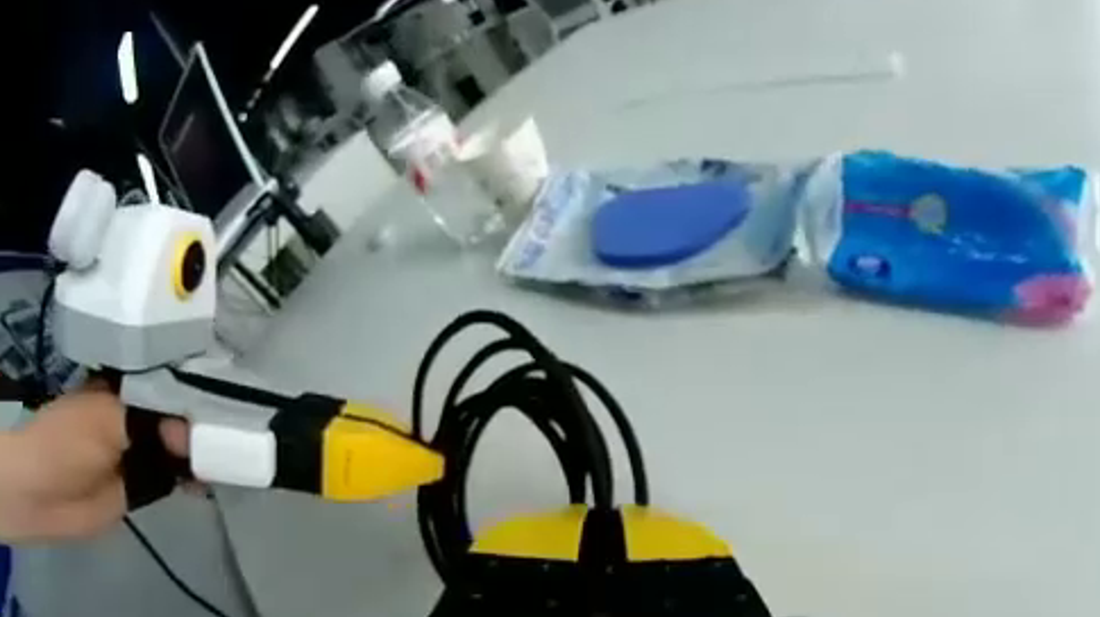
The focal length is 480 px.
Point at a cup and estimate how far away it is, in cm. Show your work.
Pixel: (502, 159)
Edges: (481, 186), (540, 137)
Apparent size = √((540 - 481)² + (186 - 137)²) = 77 px
True size ≈ 5.8 cm
Depth = focal length · true size / apparent size = 480 · 5.8 / 77 = 36.2 cm
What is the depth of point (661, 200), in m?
0.309
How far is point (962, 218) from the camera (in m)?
0.175
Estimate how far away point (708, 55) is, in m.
0.521
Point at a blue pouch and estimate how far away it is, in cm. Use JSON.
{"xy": [910, 230], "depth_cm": 19.4}
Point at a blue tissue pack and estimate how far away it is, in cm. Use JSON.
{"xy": [697, 227], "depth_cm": 27.0}
